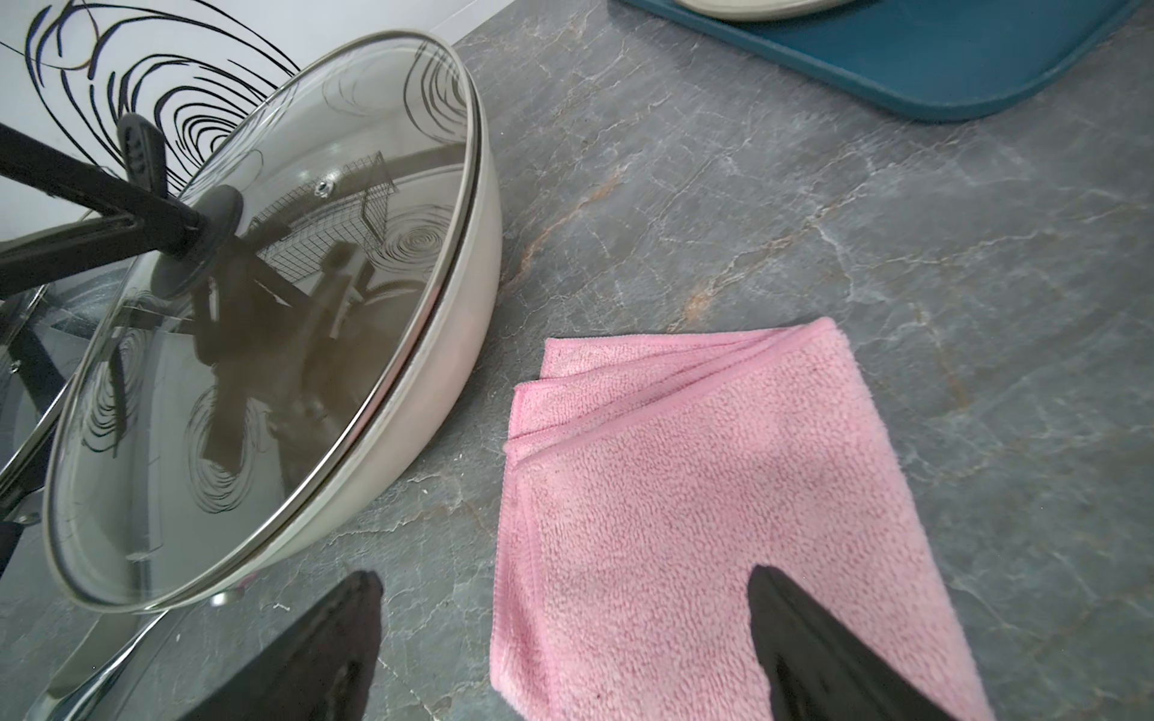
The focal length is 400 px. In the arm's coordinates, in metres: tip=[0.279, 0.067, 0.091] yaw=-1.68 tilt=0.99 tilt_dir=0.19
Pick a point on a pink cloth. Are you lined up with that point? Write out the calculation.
Pink cloth: at (699, 459)
Where the gripper would land if lowered straight down: (645, 585)
Gap right in the image ~ 0.026 m
Gap up in the image ~ 0.043 m
Image right, in the arm's axes = (cos(yaw), sin(yaw)) = (cos(-1.68), sin(-1.68)) = (-0.109, -0.994)
Image up, in the arm's axes = (-sin(yaw), cos(yaw)) = (0.994, -0.109)
Move = gap right * image right + gap up * image up = 0.026 * (-0.109, -0.994) + 0.043 * (0.994, -0.109) = (0.040, -0.031) m
Goal = tip + move = (0.279, 0.067) + (0.040, -0.031) = (0.319, 0.036) m
Distance to move = sqrt(0.040**2 + (-0.031)**2) = 0.051 m
Lined up (within 0.02 m)? 0.051 >= 0.02, so no
